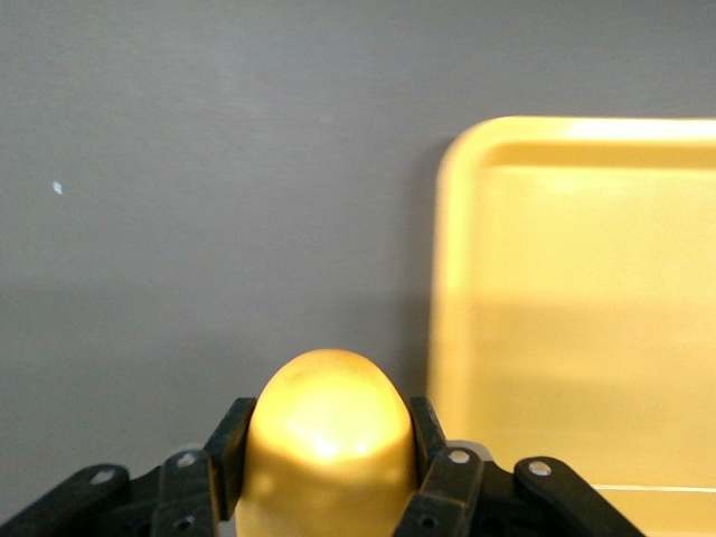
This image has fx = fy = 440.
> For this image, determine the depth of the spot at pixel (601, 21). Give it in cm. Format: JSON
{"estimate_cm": 25.5}
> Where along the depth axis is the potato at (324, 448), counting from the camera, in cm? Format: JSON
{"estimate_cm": 12.3}
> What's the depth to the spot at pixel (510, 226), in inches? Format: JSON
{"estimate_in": 10.7}
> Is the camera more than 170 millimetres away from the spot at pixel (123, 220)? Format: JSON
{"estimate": true}
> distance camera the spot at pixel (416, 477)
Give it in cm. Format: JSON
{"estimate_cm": 13.4}
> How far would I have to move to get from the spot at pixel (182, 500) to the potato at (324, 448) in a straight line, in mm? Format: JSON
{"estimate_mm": 42}
